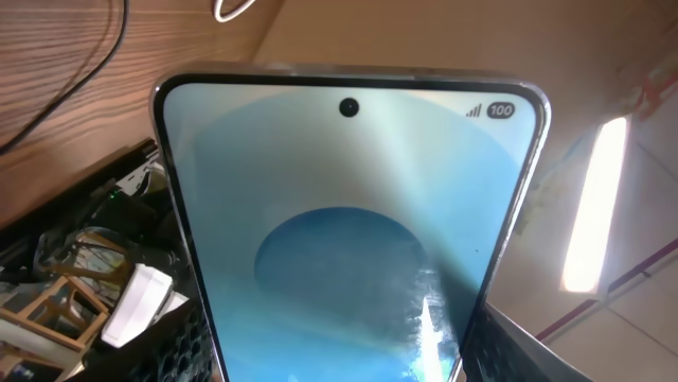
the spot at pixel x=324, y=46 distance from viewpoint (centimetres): 82
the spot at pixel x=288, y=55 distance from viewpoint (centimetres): 84
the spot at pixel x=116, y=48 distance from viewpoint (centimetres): 32
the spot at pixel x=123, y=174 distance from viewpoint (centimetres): 47
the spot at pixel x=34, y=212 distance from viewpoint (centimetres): 36
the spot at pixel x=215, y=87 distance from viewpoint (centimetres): 6
